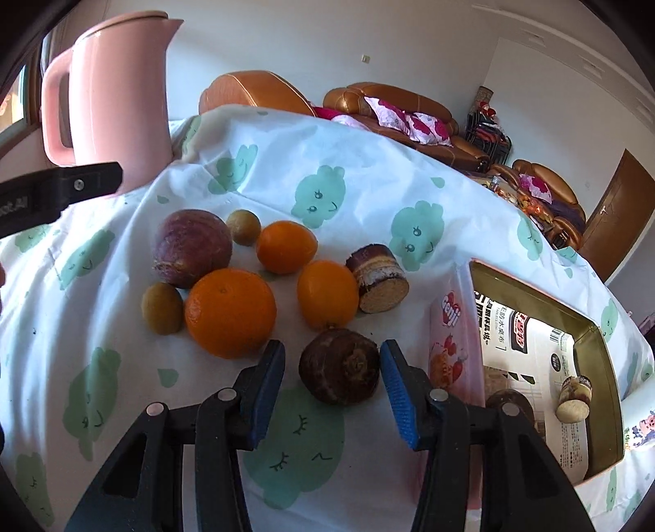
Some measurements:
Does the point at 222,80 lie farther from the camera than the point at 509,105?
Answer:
no
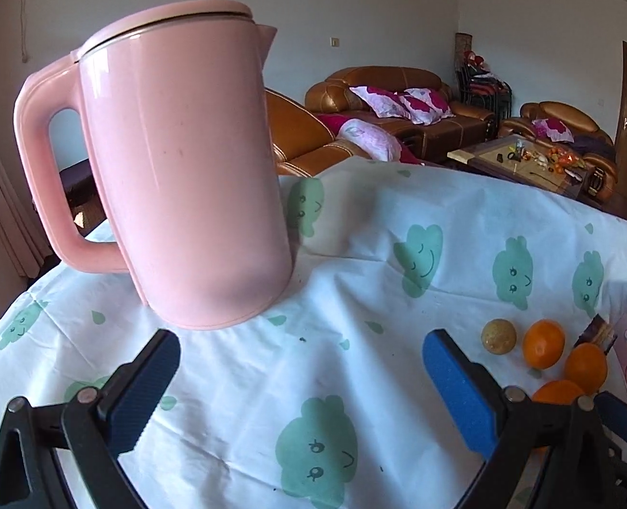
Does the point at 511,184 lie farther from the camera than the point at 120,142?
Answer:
yes
